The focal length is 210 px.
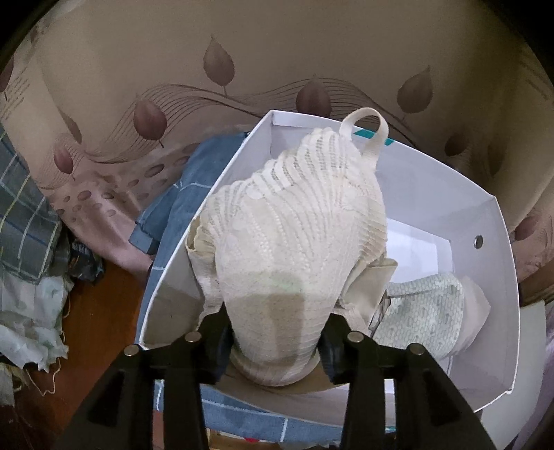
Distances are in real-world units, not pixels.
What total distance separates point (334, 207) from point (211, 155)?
27.2 cm

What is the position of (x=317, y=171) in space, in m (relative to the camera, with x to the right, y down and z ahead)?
(0.020, -0.029, 0.090)

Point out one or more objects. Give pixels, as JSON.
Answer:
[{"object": "white box", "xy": [499, 242]}, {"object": "cream lace bra", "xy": [294, 242]}]

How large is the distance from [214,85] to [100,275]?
845mm

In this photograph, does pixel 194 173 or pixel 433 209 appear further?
pixel 194 173

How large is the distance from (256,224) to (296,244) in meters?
0.017

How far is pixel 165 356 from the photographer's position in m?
0.069

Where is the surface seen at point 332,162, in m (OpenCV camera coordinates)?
(0.027, -0.035, 0.093)

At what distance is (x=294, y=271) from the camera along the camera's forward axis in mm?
78

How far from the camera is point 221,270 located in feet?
0.287

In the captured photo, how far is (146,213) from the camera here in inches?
15.01

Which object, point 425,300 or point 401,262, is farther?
point 401,262

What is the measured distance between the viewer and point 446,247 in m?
0.237

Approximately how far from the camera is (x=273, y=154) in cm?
22.7

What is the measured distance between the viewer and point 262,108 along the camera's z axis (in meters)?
0.308

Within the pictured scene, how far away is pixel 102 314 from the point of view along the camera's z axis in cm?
60.2

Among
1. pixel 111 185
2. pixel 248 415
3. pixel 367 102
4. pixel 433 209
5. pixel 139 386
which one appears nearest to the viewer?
pixel 139 386

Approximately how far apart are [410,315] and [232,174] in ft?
0.661
